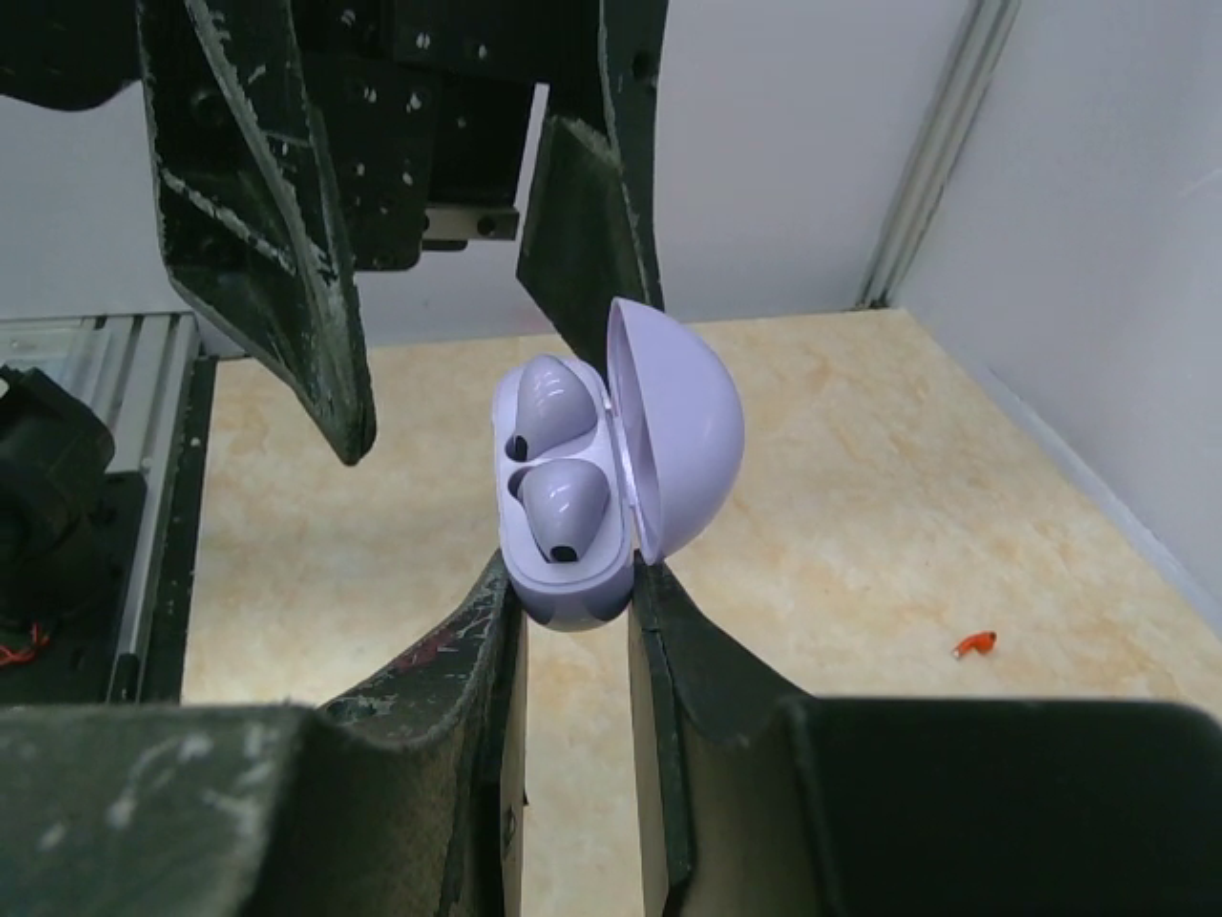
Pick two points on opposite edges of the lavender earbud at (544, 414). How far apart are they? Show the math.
True size ≈ 1.4 cm
Edge pixels: (523, 370), (559, 444)
Size in the image = √((559 − 523)² + (444 − 370)²) = 82 px
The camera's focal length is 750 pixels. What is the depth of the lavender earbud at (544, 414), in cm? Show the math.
Depth = focal length × true size ÷ size in the image = 750 × 1.4 ÷ 82 = 12.8 cm
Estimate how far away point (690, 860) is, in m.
0.072
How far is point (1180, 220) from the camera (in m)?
0.565
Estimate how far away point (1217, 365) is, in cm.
55.2
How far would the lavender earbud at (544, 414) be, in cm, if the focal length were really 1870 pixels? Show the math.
Depth = focal length × true size ÷ size in the image = 1870 × 1.4 ÷ 82 = 31.9 cm
